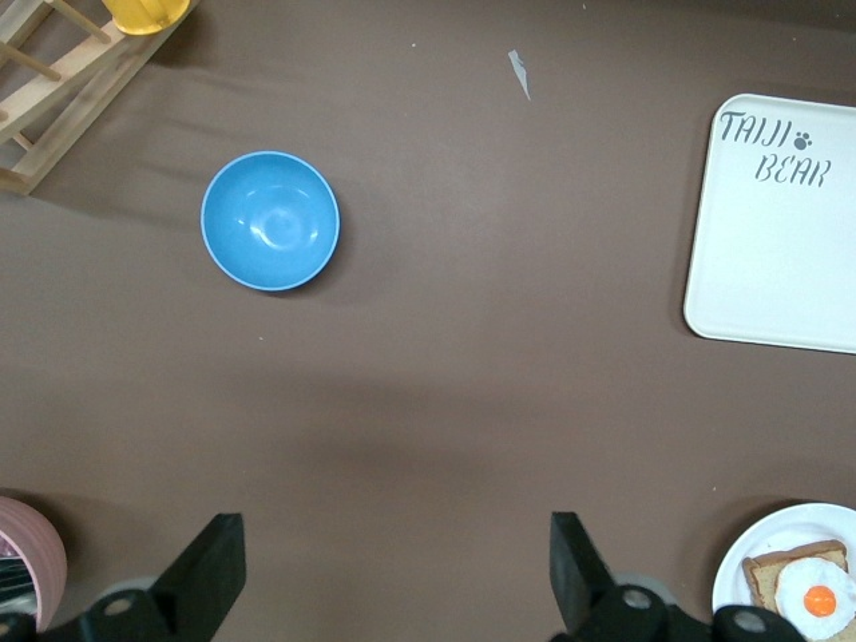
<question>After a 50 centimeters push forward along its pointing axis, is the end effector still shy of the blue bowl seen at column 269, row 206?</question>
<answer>no</answer>
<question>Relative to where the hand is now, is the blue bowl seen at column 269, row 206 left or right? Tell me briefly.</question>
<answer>Left, that's it.</answer>
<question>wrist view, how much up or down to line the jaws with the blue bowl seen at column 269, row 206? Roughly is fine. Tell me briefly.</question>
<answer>Around 15 centimeters up, I think.</answer>
